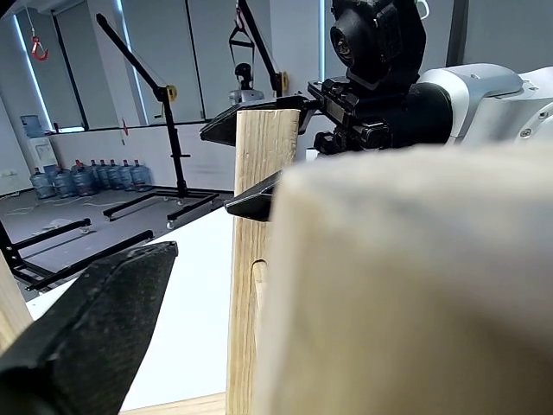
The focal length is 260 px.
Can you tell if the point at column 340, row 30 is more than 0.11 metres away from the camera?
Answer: yes
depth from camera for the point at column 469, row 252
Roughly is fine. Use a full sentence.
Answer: The camera sees the point at column 469, row 252 at a depth of 0.07 metres.
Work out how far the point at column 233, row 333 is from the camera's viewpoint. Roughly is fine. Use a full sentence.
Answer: The camera depth at the point at column 233, row 333 is 0.18 metres.
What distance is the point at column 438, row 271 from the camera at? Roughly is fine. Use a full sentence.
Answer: From the lens, the point at column 438, row 271 is about 0.07 metres away.
